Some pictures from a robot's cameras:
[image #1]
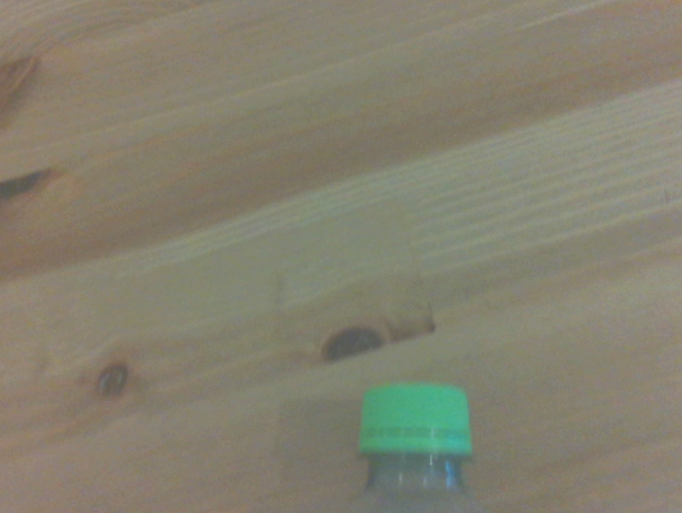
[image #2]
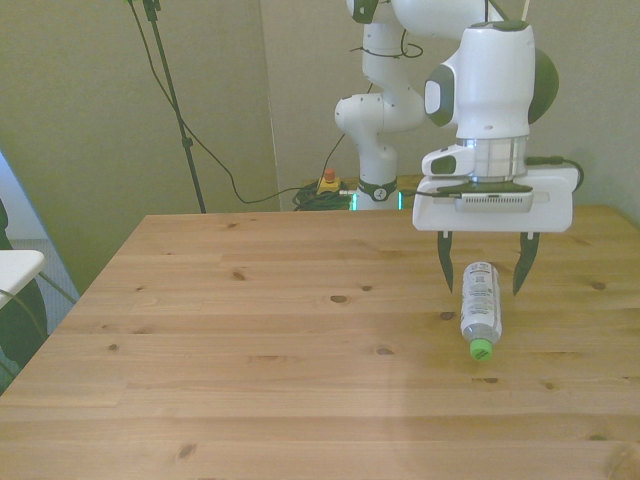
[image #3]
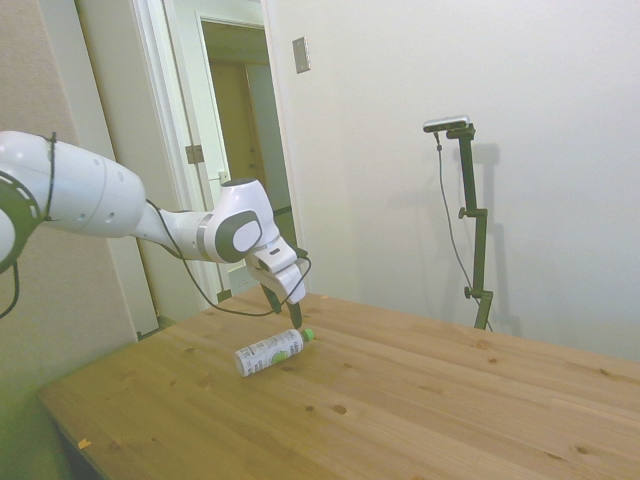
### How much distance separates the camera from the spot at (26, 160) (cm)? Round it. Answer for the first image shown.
27

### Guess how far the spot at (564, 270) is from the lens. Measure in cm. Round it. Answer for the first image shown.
24

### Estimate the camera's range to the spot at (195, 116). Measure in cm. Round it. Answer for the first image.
27

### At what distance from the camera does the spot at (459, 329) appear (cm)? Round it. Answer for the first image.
23

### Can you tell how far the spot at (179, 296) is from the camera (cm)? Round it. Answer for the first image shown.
24

